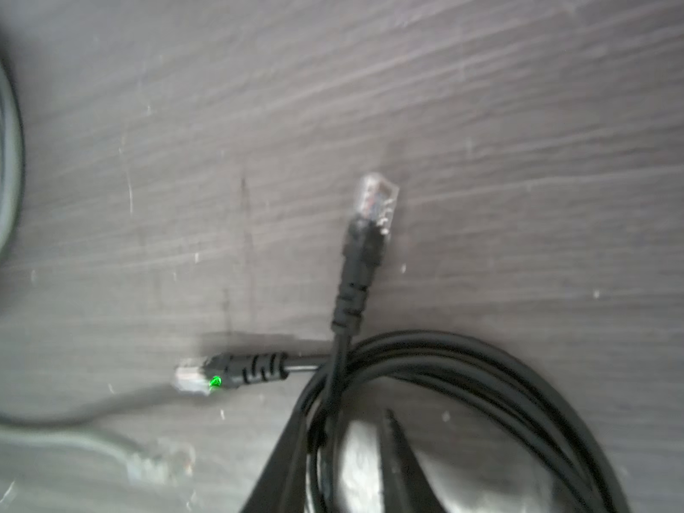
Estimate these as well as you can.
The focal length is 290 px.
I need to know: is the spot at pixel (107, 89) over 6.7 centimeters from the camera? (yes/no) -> yes
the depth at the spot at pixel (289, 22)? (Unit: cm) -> ~10.9 centimeters
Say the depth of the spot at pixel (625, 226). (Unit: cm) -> ~7.7 centimeters
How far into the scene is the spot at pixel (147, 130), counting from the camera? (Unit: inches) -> ~5.2 inches
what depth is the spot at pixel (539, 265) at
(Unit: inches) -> ~3.3 inches
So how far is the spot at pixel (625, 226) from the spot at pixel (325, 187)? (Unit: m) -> ~0.090 meters
